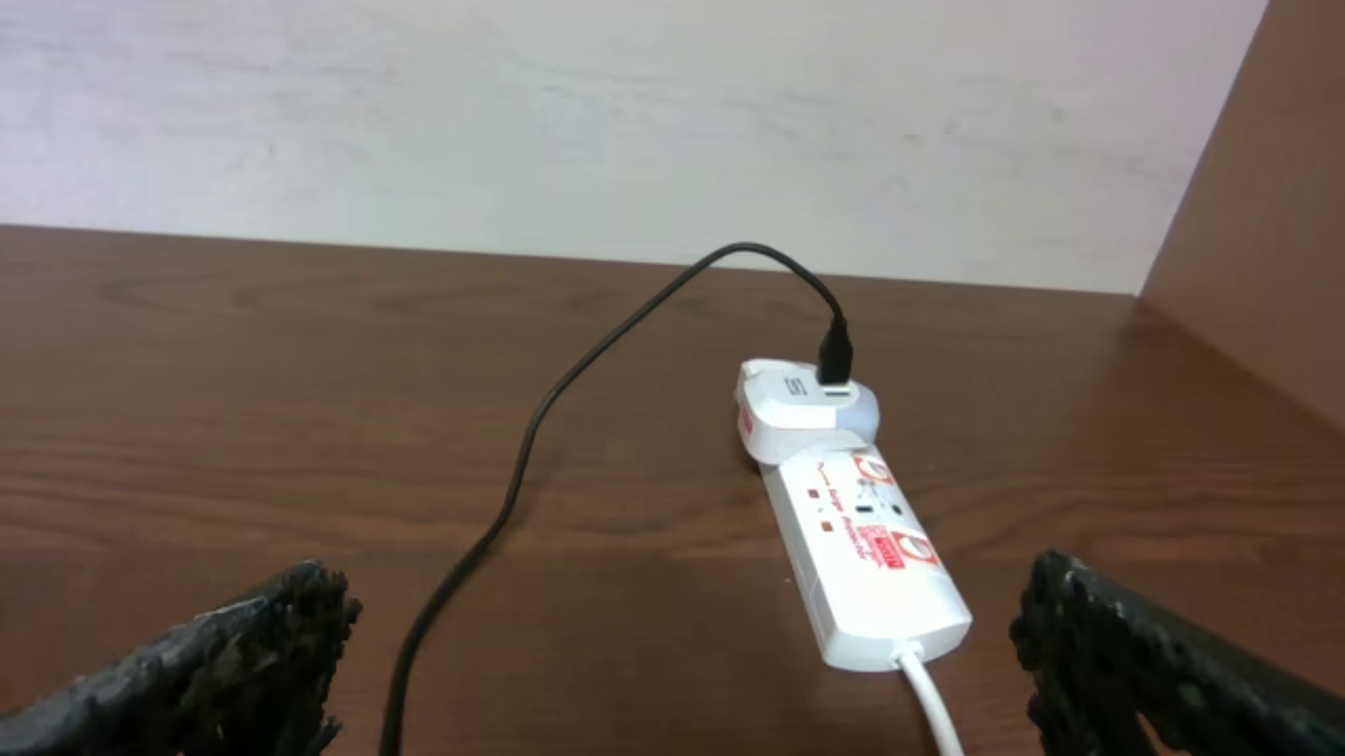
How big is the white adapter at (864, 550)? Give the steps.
True size ≈ 15.1 cm
Edge pixels: (796, 364), (903, 655)
Apparent size = sqrt((903 - 796)^2 + (655 - 364)^2) = 310 px
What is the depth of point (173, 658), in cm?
7.0
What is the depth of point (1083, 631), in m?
0.078
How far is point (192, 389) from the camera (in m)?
0.396
